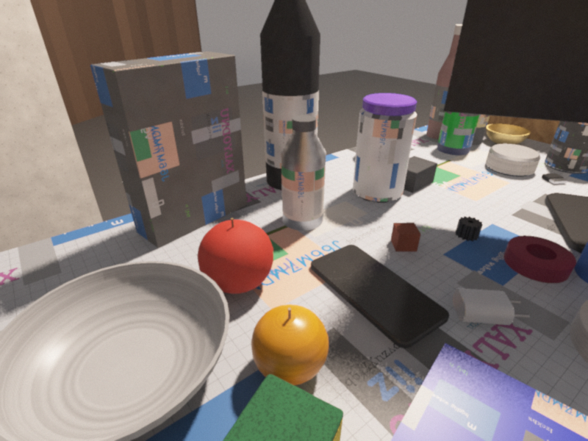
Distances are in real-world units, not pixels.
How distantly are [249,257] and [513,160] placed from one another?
53.9 cm

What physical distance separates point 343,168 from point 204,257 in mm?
398

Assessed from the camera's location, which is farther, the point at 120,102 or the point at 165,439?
the point at 120,102

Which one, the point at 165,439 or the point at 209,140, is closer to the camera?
the point at 165,439

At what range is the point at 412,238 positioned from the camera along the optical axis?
0.45m

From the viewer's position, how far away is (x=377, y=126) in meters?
0.50

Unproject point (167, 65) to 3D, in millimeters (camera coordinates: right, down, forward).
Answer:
(-138, -169, 388)

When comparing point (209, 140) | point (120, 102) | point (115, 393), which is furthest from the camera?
point (209, 140)

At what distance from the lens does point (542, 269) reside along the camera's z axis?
40.1 centimetres

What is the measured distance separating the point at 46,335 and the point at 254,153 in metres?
2.62

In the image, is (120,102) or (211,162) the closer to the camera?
(120,102)

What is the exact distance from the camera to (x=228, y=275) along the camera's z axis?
0.35m

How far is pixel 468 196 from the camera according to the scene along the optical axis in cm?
58.7

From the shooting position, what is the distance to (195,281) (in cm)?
35.6

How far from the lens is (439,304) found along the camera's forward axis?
367 mm

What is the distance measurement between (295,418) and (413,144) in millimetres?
689

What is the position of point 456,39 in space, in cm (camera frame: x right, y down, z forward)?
(33.4, -37.2, 73.4)

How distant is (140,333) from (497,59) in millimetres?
515

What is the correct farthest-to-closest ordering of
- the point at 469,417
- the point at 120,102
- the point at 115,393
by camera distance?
the point at 120,102 → the point at 115,393 → the point at 469,417

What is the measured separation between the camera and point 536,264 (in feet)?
1.33

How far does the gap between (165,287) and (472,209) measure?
45.4 cm

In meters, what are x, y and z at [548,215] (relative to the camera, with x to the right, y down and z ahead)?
(0.381, -0.007, 0.534)

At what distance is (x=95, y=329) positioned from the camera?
0.34 m
